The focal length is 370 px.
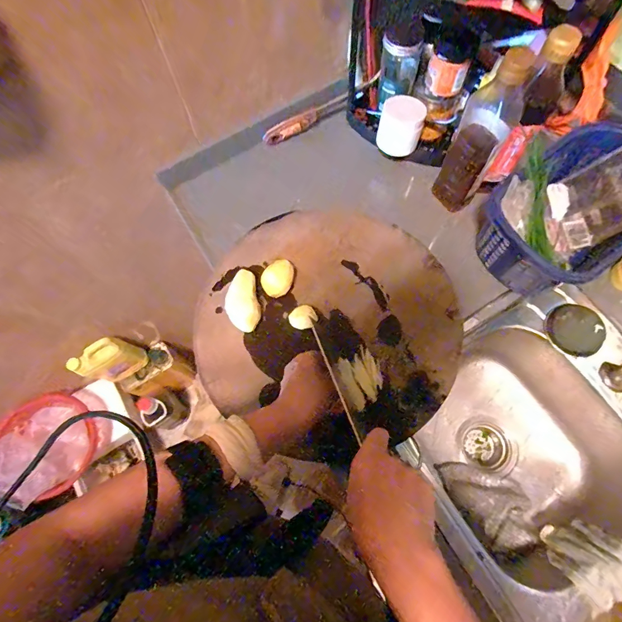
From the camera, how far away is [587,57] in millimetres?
494

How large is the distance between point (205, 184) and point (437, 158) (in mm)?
430

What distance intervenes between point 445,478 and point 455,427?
91mm

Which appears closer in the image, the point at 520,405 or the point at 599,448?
the point at 599,448

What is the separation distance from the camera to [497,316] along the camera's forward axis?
0.57m

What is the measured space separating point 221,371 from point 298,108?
19.53 inches

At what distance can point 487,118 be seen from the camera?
1.603 feet

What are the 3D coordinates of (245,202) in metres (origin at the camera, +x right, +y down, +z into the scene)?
(-0.131, -0.214, 0.760)

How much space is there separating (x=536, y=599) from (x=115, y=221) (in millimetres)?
829

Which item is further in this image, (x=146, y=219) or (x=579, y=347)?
(x=146, y=219)

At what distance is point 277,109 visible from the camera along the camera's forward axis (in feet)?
2.23

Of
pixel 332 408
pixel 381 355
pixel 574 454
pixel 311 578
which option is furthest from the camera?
pixel 574 454

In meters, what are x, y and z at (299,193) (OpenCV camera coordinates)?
(-0.023, -0.239, 0.778)

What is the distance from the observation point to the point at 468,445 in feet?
2.29

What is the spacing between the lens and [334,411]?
393mm

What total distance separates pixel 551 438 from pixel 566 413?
76 millimetres

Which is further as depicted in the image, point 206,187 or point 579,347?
point 206,187

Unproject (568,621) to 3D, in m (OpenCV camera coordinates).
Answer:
(0.321, 0.387, 0.439)

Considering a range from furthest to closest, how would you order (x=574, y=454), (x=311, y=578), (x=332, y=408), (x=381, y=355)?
(x=574, y=454), (x=381, y=355), (x=332, y=408), (x=311, y=578)

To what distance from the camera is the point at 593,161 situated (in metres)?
0.56

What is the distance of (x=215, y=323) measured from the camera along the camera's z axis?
1.730 ft

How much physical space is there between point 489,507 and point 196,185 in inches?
29.16

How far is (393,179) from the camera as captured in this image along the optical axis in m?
0.74
